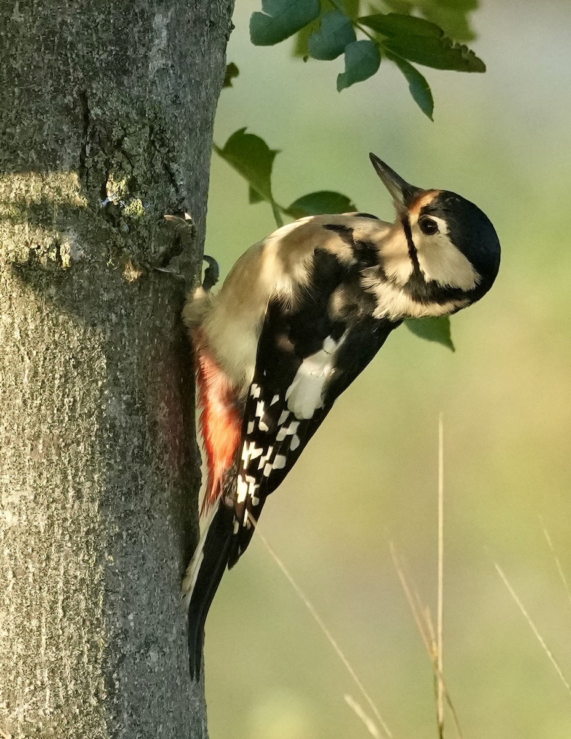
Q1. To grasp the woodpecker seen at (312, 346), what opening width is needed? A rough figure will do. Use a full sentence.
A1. For the woodpecker seen at (312, 346), the width is 3 in.

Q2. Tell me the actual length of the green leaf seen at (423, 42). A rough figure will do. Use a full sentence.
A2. Physically, the green leaf seen at (423, 42) is about 2 in in length.

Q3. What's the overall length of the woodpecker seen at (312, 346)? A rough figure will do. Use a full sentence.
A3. The real-world length of the woodpecker seen at (312, 346) comes to approximately 9 in.

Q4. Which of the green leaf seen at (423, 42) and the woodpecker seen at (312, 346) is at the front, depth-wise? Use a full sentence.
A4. Of the green leaf seen at (423, 42) and the woodpecker seen at (312, 346), the shallower in depth is the green leaf.

